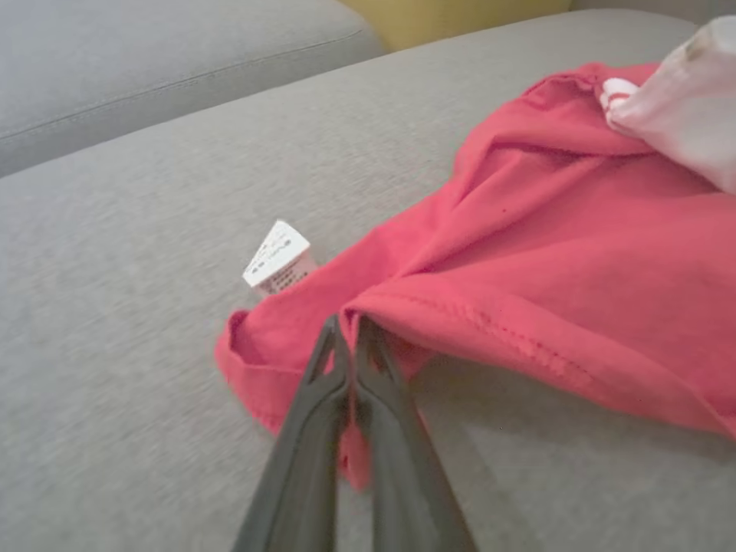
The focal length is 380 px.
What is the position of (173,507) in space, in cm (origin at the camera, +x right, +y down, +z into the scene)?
(-5.6, 6.7, 10.1)

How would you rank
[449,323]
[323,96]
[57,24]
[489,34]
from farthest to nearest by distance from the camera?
[57,24] → [489,34] → [323,96] → [449,323]

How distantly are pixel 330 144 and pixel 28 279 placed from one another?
16.7 centimetres

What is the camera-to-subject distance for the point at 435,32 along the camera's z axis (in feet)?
1.71

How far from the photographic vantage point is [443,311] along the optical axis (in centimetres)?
9.8

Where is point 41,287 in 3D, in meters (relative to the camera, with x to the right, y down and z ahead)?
(-0.141, 0.005, 0.151)

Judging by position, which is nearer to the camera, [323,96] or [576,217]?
[576,217]

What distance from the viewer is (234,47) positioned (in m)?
0.43

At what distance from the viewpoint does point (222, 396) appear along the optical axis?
122mm

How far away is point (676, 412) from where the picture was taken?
0.11 meters

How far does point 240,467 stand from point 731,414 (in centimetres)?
15.2

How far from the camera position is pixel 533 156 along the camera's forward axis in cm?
15.3

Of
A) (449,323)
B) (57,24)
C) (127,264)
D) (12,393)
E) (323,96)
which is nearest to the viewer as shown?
(449,323)

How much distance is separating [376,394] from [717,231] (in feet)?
0.43

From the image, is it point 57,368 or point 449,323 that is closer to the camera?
point 449,323

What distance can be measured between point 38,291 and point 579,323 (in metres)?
0.21

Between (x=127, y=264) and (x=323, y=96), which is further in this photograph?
(x=323, y=96)

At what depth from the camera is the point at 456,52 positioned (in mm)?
339

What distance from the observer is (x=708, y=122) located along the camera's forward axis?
0.15 meters

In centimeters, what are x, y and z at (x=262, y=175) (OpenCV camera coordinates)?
(-5.8, -5.5, 20.4)

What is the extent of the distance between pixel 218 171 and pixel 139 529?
173 millimetres

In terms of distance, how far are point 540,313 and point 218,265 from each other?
0.12m

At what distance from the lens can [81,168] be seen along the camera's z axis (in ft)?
0.73
